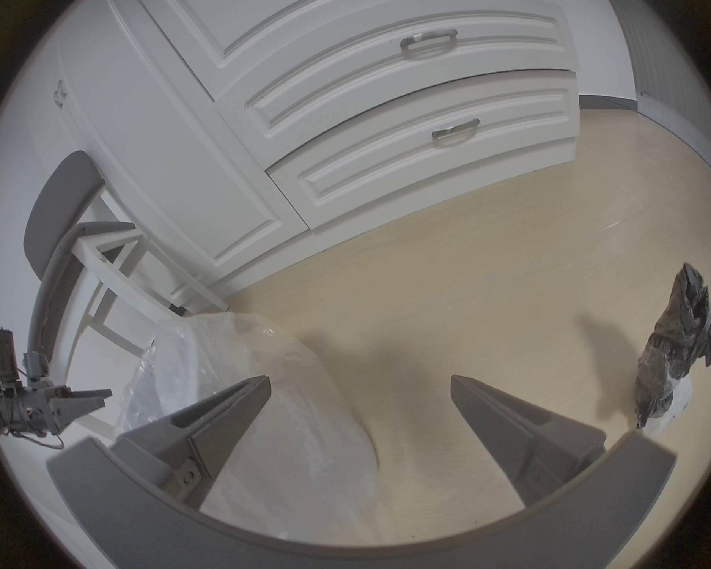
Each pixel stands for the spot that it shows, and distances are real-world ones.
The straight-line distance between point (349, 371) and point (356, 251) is 28.9 centimeters.
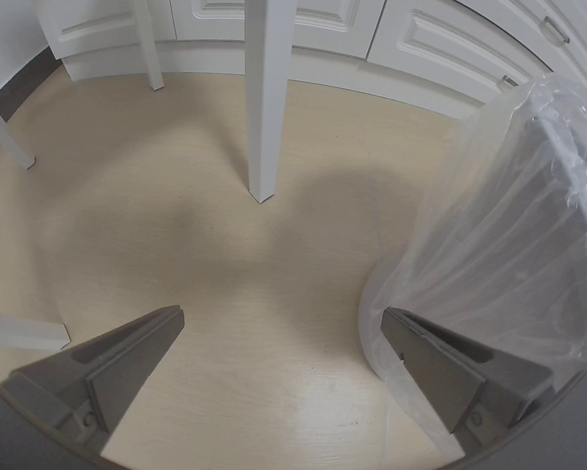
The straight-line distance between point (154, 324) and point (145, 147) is 34.4 centimeters.
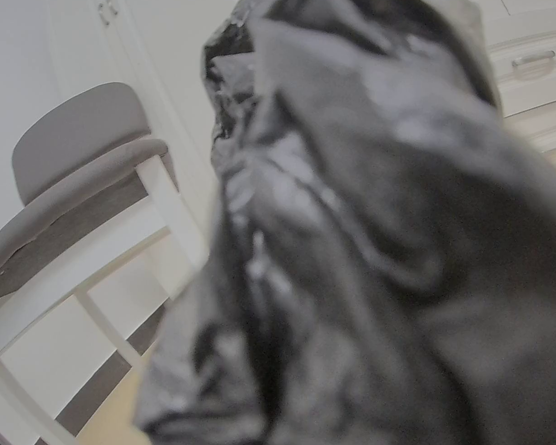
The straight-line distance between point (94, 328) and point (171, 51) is 93.4 centimeters.
